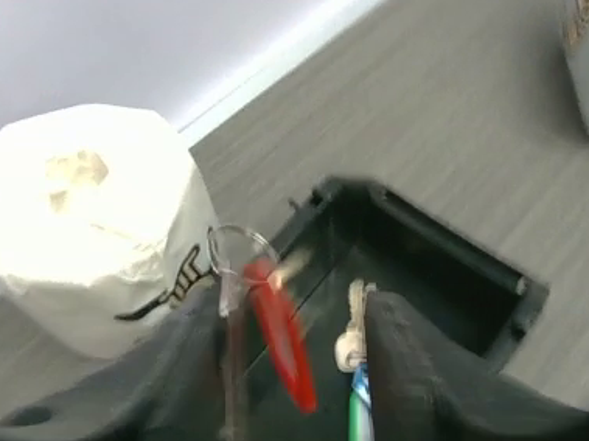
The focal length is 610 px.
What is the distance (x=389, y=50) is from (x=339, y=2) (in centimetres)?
5.9

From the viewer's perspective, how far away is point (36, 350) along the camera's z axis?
1.179ft

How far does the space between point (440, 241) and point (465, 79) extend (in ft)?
0.54

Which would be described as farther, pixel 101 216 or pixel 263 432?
pixel 263 432

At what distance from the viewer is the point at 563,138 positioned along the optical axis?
406mm

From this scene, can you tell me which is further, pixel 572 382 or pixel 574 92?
pixel 574 92

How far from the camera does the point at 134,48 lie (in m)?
0.37

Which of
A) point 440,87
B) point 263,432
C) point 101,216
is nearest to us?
point 101,216

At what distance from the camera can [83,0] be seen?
323 mm

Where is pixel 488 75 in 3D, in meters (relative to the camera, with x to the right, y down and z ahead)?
(0.142, -0.106, 0.441)

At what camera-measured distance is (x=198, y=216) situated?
29.4 centimetres

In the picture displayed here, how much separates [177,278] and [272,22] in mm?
233

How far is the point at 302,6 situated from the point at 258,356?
0.864 feet

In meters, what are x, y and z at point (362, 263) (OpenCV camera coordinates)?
(0.042, 0.026, 0.369)

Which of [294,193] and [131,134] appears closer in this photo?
[131,134]

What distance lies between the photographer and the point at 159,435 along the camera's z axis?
0.07 metres

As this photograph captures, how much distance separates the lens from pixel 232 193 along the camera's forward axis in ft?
1.33

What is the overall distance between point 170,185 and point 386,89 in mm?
218

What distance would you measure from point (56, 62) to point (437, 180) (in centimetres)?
23.9

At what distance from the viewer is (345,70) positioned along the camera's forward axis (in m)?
0.46

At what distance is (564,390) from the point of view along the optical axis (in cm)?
32.1

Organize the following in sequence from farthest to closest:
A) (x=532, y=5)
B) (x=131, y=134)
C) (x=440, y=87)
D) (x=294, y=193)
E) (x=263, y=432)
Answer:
(x=532, y=5) → (x=440, y=87) → (x=294, y=193) → (x=263, y=432) → (x=131, y=134)

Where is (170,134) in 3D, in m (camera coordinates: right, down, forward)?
(-0.059, -0.041, 0.294)
